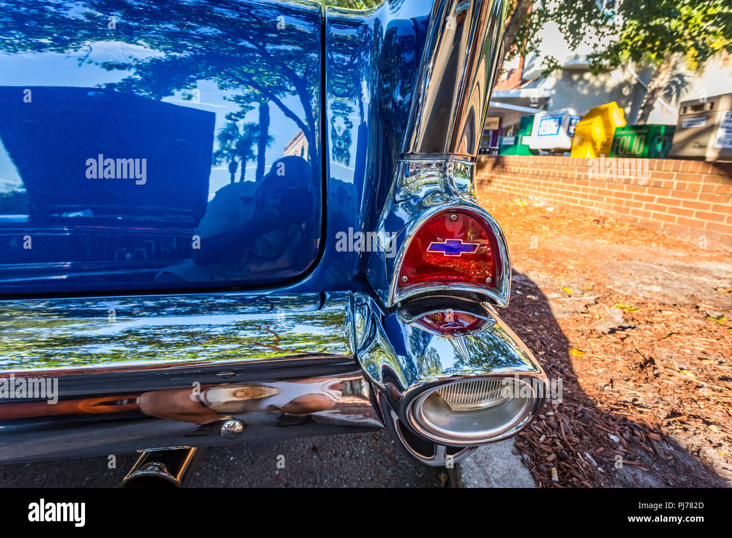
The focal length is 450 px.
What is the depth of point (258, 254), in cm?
63.7
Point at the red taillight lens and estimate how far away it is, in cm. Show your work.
Pixel: (449, 252)
Opposite edges: (402, 261), (491, 245)
Apparent size = √((491 − 402)² + (261 − 245)²) = 90 px
True size ≈ 11.4 cm
Distance from the camera = focal length × true size ÷ apparent size = 450 × 11.4 ÷ 90 = 57.0 cm
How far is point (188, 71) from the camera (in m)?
0.60
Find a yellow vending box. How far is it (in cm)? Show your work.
Pixel: (597, 130)
Opposite edges: (577, 156), (617, 103)
Apparent size = √((617 − 577)² + (156 − 103)²) = 66 px
True size ≈ 55.5 cm
Distance from the camera = focal length × true size ÷ apparent size = 450 × 55.5 ÷ 66 = 378.4 cm
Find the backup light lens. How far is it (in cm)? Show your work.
Pixel: (473, 410)
Opposite edges: (413, 418), (536, 401)
Apparent size = √((536 − 413)² + (418 − 401)²) = 124 px
True size ≈ 14.6 cm
Distance from the camera = focal length × true size ÷ apparent size = 450 × 14.6 ÷ 124 = 53.0 cm
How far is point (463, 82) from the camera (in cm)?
53.2
